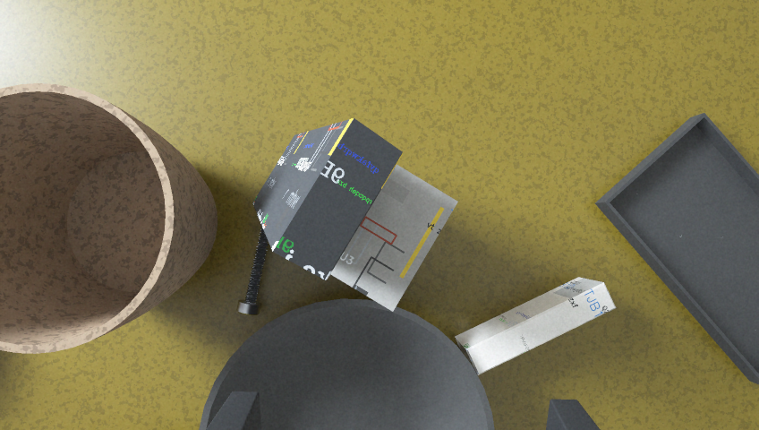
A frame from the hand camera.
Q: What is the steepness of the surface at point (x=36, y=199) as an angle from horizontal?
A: 80°
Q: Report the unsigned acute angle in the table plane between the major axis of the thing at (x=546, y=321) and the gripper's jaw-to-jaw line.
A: 26°
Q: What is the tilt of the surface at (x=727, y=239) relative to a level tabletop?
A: 0°
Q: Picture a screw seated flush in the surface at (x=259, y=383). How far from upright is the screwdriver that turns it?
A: 42°
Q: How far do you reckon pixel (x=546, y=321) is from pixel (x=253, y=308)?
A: 139 millimetres
